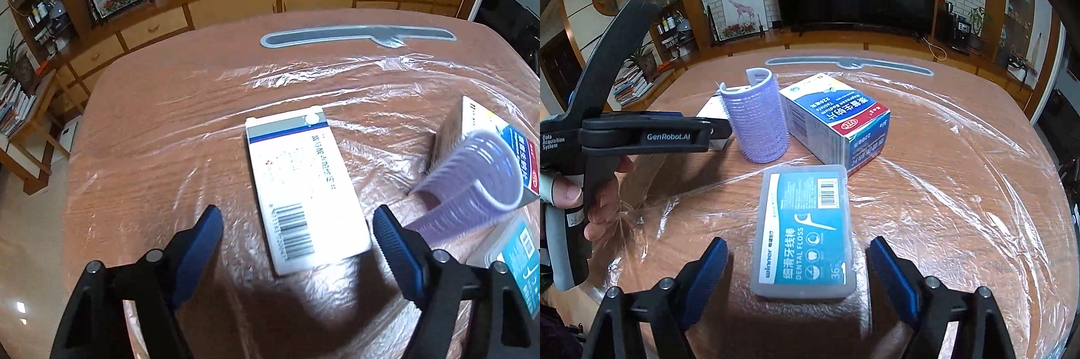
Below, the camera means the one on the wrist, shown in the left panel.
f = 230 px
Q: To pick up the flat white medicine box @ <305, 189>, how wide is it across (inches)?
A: Best guess: 2.0 inches.
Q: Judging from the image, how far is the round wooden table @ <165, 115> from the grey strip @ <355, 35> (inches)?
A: Roughly 8.1 inches in a straight line.
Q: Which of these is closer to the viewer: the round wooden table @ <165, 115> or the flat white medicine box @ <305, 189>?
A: The flat white medicine box, by the look of it.
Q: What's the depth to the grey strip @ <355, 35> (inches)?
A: Depth: 9.0 inches.
